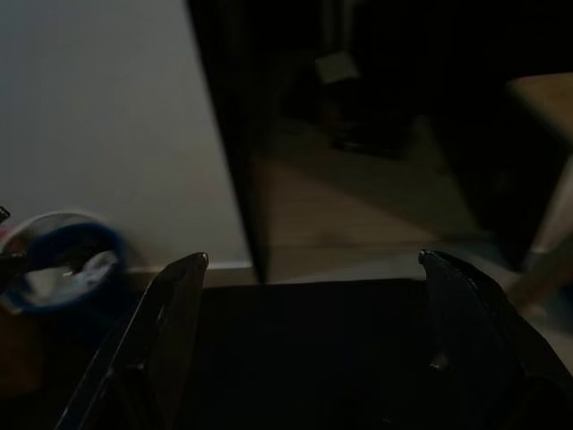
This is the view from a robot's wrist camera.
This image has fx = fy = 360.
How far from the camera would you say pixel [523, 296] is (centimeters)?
Roughly 62.0 centimeters.

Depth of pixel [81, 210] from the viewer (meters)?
Roughly 1.033 meters.

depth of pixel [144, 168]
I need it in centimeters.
Roughly 94.1 centimeters.

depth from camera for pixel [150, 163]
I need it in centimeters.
Roughly 93.2 centimeters.

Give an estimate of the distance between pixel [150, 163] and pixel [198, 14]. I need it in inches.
Roughly 14.9 inches.

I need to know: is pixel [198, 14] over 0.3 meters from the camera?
Yes.

